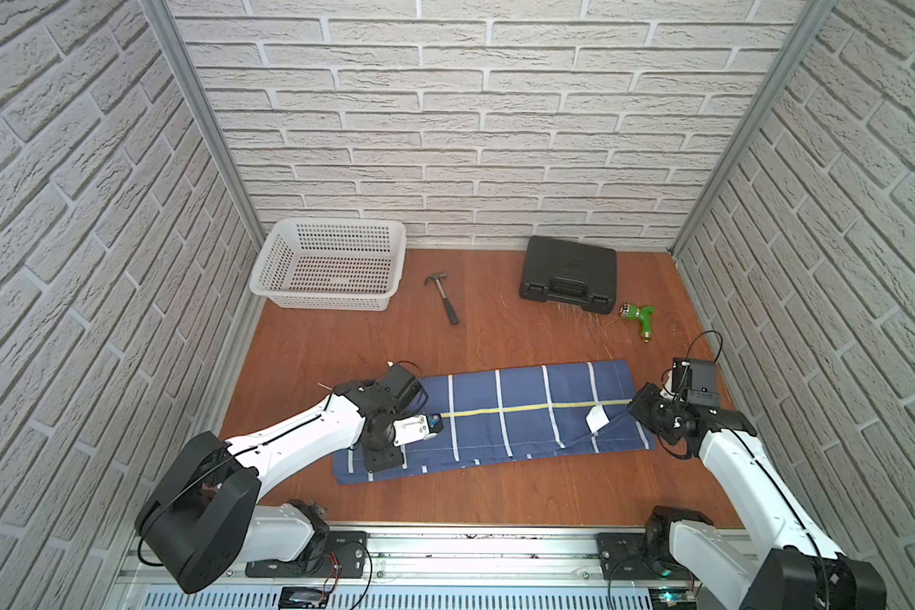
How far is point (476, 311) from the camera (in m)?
1.098
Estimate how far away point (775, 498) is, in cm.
47.9
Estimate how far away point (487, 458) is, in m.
0.861
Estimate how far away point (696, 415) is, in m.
0.611
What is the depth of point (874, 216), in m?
0.684
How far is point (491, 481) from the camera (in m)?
0.839
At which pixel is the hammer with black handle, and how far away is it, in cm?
(438, 277), 115.0 cm
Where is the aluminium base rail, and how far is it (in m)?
(503, 564), 0.752 m
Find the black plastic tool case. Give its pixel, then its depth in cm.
(584, 274), 110.1 cm
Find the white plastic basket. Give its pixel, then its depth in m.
(307, 262), 1.190 m
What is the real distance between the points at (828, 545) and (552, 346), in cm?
62.8
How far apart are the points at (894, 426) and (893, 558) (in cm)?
20.5
